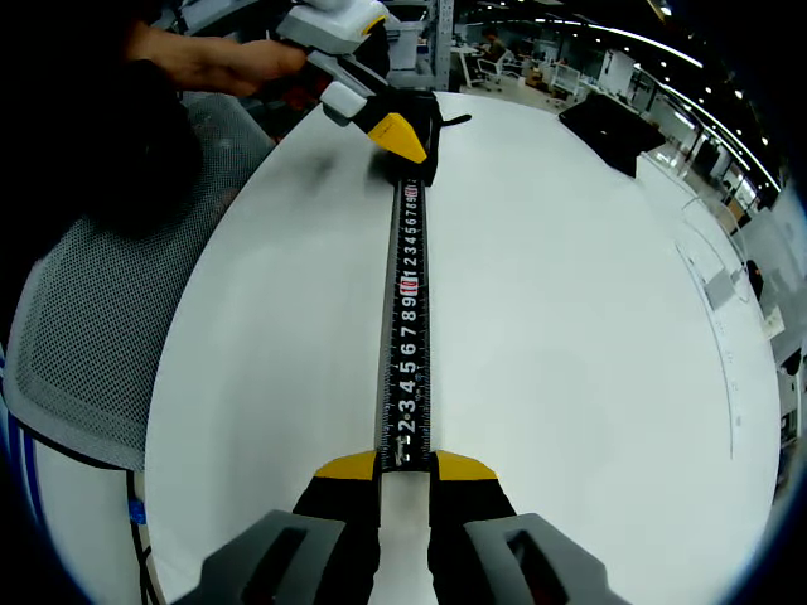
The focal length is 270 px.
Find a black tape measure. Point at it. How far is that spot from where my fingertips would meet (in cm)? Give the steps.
Where the fingertips would meet: pixel (413, 442), depth ≈ 12.5 cm
Black tape measure: pixel (405, 403), depth ≈ 11.9 cm
Forward = object depth − fingertip depth = 11.9 − 12.5 = -0.6 cm
Right of the fingertips ≈ -0.4 cm
Down from the fingertips ≈ -2.3 cm
Total distance = √(forward² + right² + down²) = √((-0.6)² + (-0.4)² + (-2.3)²) = 2.4 cm
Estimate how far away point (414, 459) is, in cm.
10.6
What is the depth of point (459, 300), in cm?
17.1
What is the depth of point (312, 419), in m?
0.136
